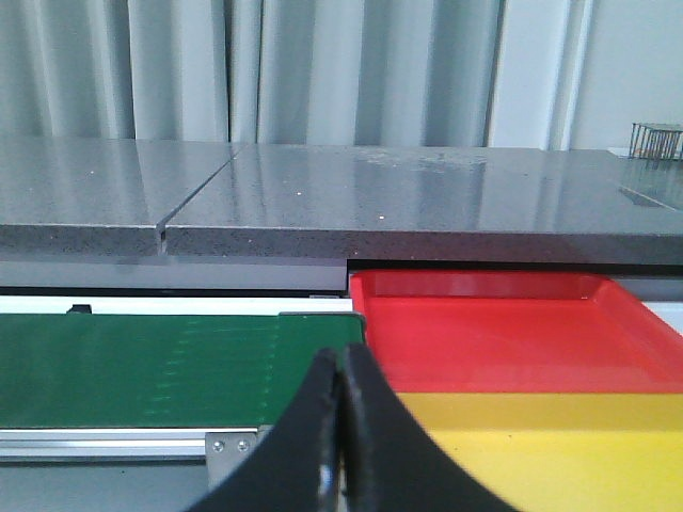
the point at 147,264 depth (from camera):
65.2 cm
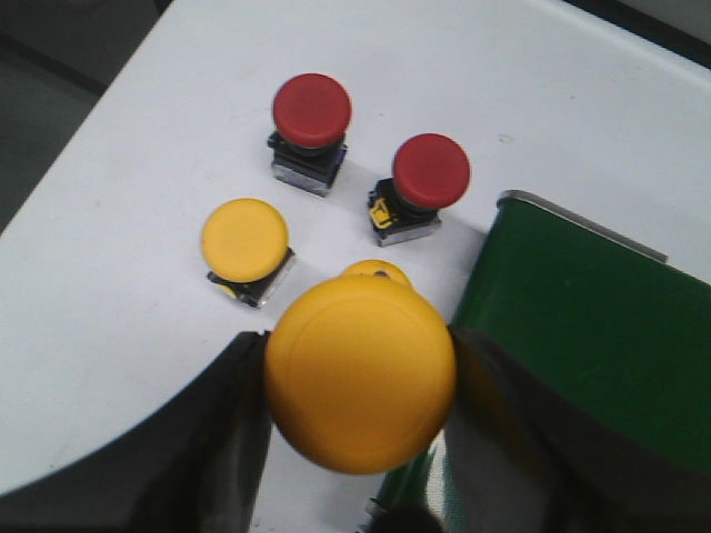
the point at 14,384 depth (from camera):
28.4 cm
